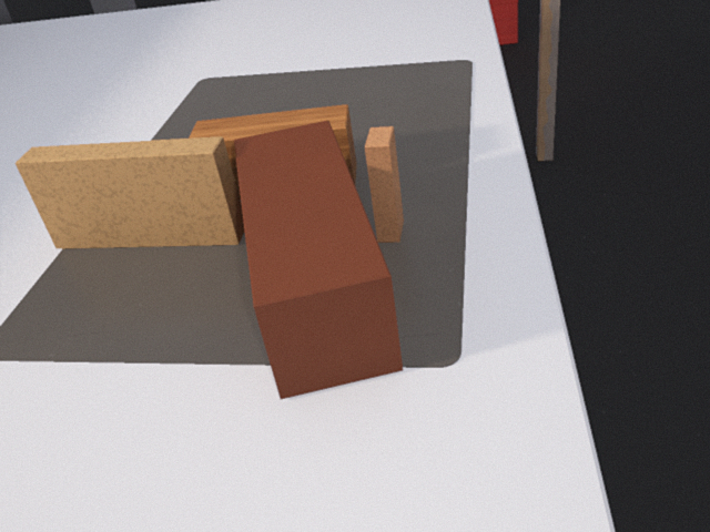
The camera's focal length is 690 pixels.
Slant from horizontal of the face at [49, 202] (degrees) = 90
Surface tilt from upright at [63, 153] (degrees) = 90
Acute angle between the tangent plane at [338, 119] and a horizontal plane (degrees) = 0
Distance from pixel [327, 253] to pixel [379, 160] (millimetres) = 92
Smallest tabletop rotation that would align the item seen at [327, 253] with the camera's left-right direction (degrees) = 79
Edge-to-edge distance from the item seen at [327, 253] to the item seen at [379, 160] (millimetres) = 12
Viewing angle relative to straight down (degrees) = 53
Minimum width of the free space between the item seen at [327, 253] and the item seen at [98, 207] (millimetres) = 5
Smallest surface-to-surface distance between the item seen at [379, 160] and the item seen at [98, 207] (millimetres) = 90
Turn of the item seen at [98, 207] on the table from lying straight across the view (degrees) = 8
